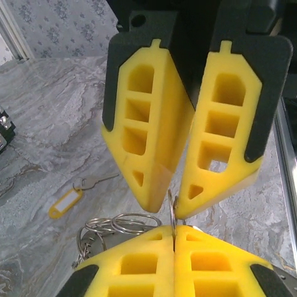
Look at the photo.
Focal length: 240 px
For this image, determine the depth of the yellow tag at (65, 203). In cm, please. 31.8 cm.
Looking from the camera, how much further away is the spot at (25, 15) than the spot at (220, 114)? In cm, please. 65.2 cm.
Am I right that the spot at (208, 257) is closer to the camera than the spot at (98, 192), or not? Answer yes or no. Yes.
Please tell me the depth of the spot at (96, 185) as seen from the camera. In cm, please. 33.2 cm.
